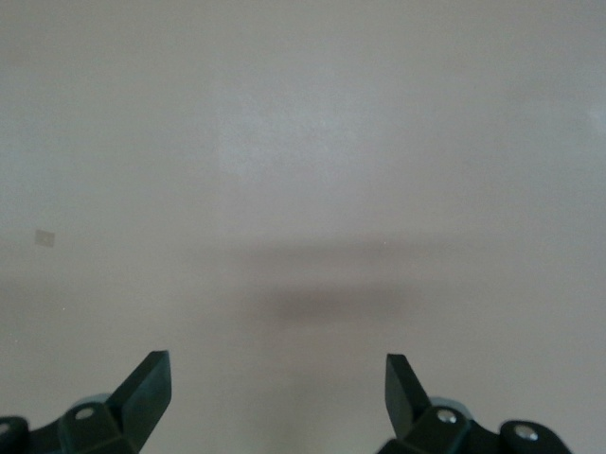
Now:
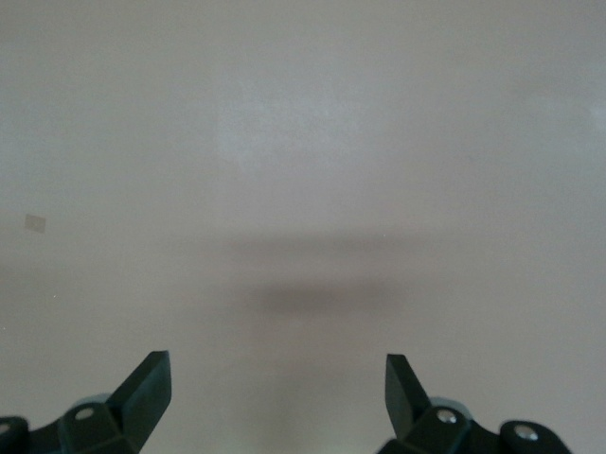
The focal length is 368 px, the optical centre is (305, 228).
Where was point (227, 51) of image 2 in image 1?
[226, 67]
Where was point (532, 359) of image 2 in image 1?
[537, 363]
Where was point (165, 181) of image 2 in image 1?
[168, 194]
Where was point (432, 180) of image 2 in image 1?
[430, 186]
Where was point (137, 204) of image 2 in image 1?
[142, 218]
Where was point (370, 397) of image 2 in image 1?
[375, 403]
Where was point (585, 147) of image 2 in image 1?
[583, 149]
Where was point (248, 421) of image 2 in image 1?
[255, 428]
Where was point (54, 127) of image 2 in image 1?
[61, 145]
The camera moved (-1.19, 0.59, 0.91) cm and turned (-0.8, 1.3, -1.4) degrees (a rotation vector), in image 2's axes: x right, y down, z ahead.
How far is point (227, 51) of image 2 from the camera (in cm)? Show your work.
Match in image 1: (226, 67)
Lens distortion: small
Without the rotation = (226, 67) rotated by (0.8, -1.3, 1.4) degrees = (221, 58)
Shift in y = 58 - 51 = 7 px, too small to triangulate
Estimated depth ~ 51.7 cm
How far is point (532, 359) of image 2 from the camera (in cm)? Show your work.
Match in image 1: (537, 363)
Lens distortion: small
Without the rotation = (537, 363) rotated by (0.8, -1.3, 1.4) degrees = (521, 361)
Shift in x = 521 - 532 = -11 px
Pixels from centre = 521 - 305 = 216 px
Depth = (focal length * move right - pixels from centre * move ahead) / shift = (368 * (-1.19) - 216 * 0.91) / (-11) = (-437.92 - 196.56) / (-11) = -634.48 / (-11) = 57.7 cm
